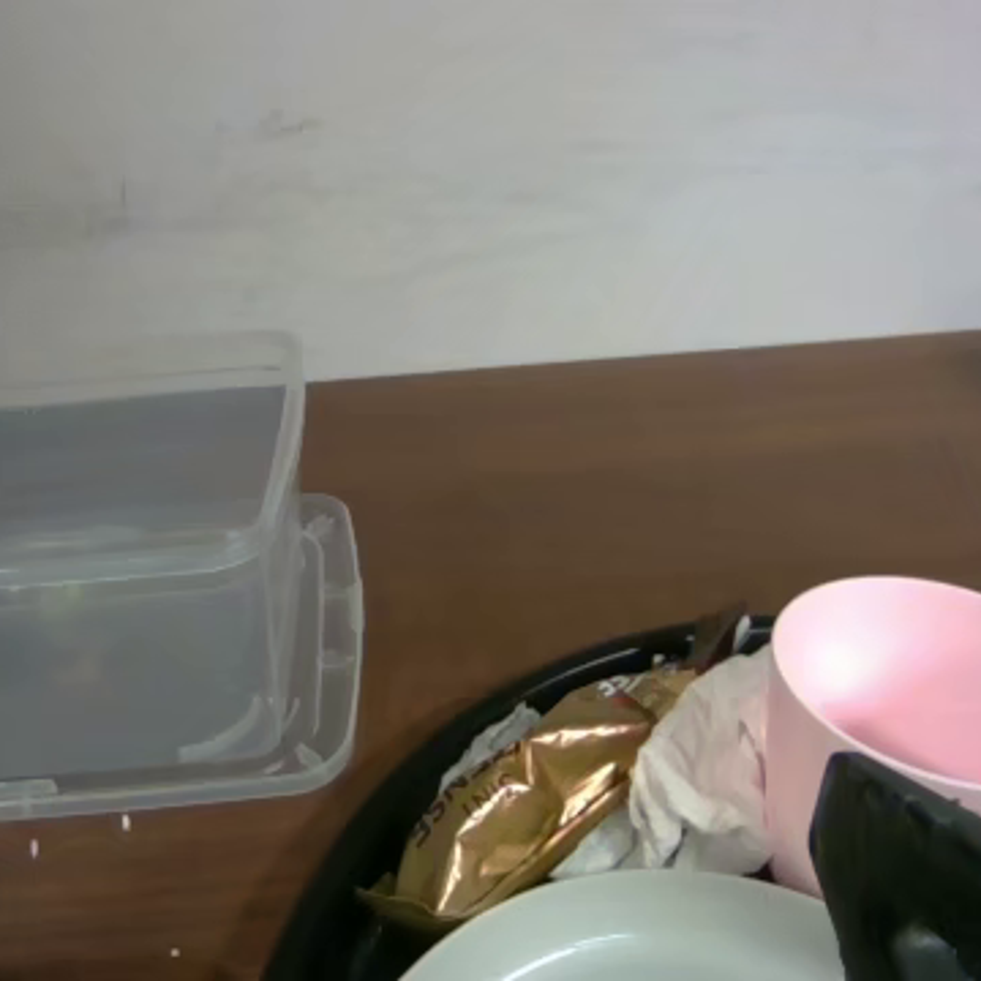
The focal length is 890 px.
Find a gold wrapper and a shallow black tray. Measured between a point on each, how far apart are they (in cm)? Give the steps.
Gold wrapper: at (502, 827), depth ≈ 24.6 cm
Shallow black tray: at (355, 936), depth ≈ 25.4 cm
Gap in the image plane ≈ 5.4 cm
Depth gap = 25.4 - 24.6 = 0.8 cm
Straight-line distance = sqrt(gap in the image plane^2 + depth gap^2) = sqrt(5.4^2 + 0.8^2) = 5.5 cm
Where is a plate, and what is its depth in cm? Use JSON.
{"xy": [622, 925], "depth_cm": 23.8}
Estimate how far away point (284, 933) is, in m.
0.244
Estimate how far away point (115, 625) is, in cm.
27.3
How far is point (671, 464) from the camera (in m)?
0.497
